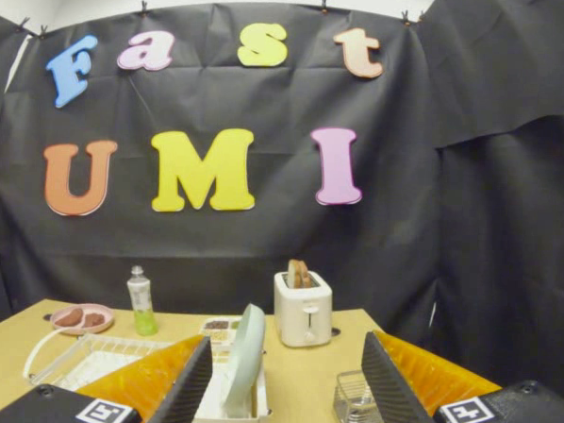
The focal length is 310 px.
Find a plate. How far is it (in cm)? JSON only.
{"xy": [90, 308], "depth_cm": 76.7}
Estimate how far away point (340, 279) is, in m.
1.052
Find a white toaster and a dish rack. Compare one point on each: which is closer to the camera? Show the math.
White toaster: at (300, 303), depth: about 66.7 cm
Dish rack: at (98, 355), depth: about 50.8 cm
Compare the depths: 50.8 < 66.7
Closer: dish rack
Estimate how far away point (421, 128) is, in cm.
105.6
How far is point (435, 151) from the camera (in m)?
1.059
